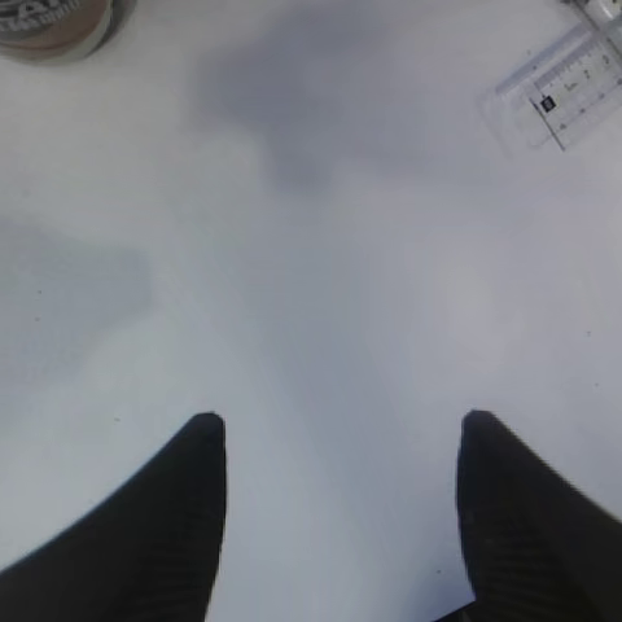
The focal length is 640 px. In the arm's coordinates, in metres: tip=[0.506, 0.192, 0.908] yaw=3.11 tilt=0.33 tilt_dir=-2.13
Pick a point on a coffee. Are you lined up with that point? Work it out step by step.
Coffee: pixel (27, 29)
Where the gripper would land: (282, 340)
Offset right in the picture ~ -0.078 m
Offset up in the picture ~ 0.101 m
Picture right, in the arm's axes = (cos(yaw), sin(yaw)) = (cos(3.11), sin(3.11)) = (-1.000, 0.032)
Picture up, in the arm's axes = (-sin(yaw), cos(yaw)) = (-0.032, -1.000)
Move = offset right * picture right + offset up * picture up = -0.078 * (-1.000, 0.032) + 0.101 * (-0.032, -1.000) = (0.075, -0.103) m
New position = tip + move = (0.506, 0.192) + (0.075, -0.103) = (0.581, 0.089) m
Distance to move = sqrt(0.075**2 + (-0.103)**2) = 0.127 m
Lined up (within 0.02 m)? 0.127 >= 0.02, so no
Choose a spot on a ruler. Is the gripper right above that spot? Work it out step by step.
Ruler: pixel (574, 83)
Where the gripper would land: (282, 340)
Offset right in the picture ~ 0.120 m
Offset up in the picture ~ 0.104 m
Picture right, in the arm's axes = (cos(yaw), sin(yaw)) = (cos(3.11), sin(3.11)) = (-1.000, 0.032)
Picture up, in the arm's axes = (-sin(yaw), cos(yaw)) = (-0.032, -1.000)
Move = offset right * picture right + offset up * picture up = 0.120 * (-1.000, 0.032) + 0.104 * (-0.032, -1.000) = (-0.123, -0.100) m
New position = tip + move = (0.506, 0.192) + (-0.123, -0.100) = (0.383, 0.092) m
Distance to move = sqrt((-0.123)**2 + (-0.100)**2) = 0.159 m
Lined up (within 0.02 m)? 0.159 >= 0.02, so no
